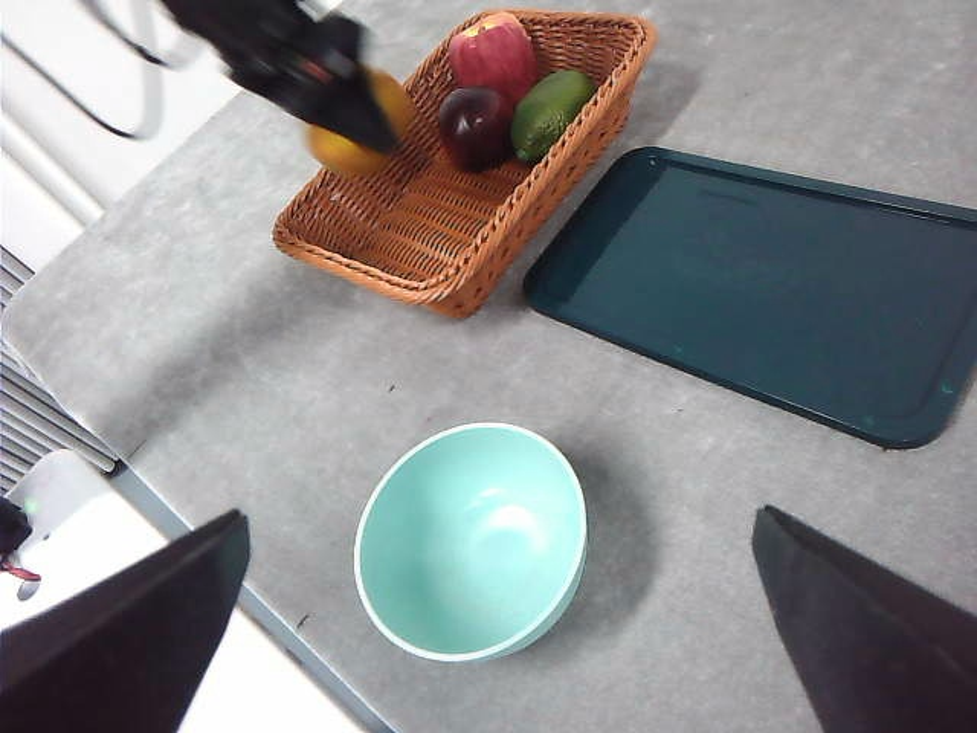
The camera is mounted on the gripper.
When listing objects in order starting from the image's right edge, does the yellow-brown fruit at <347, 151> come before or after the gripper?
Answer: After.
From the wrist camera's view, if the gripper slides right, is it moving away from or toward the yellow-brown fruit at <347, 151>?
Answer: Away from.
If a pan meant to centre the plate at <764, 289> went the wrong way, which edge of the view would the plate at <764, 289> drift toward, left or right?
Answer: Right.
If someone accidentally deleted half the image and the part of the plate at <764, 289> survived, which half went, right or left?
Answer: Left.
